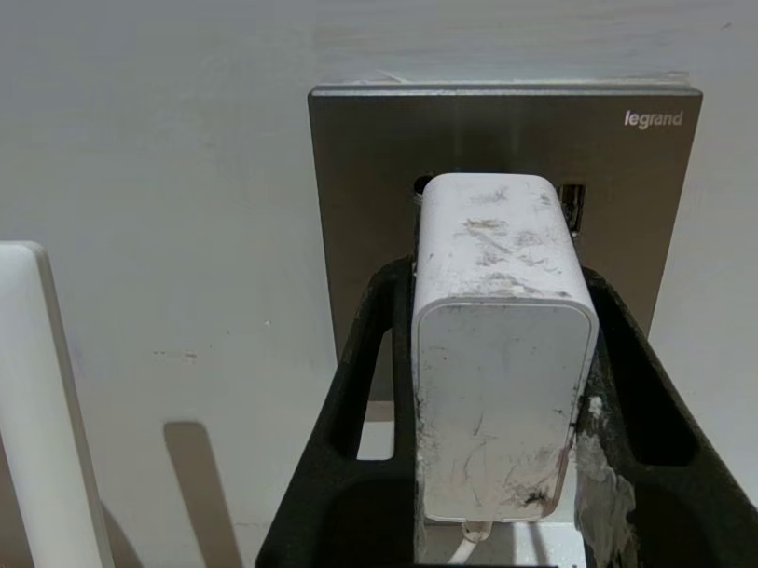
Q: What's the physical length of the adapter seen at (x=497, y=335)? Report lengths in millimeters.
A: It comes to about 70 millimeters.
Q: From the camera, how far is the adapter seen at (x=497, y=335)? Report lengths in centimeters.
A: Approximately 9.7 centimeters.
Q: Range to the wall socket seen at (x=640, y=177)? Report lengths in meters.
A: That's 0.138 meters.
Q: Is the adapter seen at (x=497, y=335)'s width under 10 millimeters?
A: no
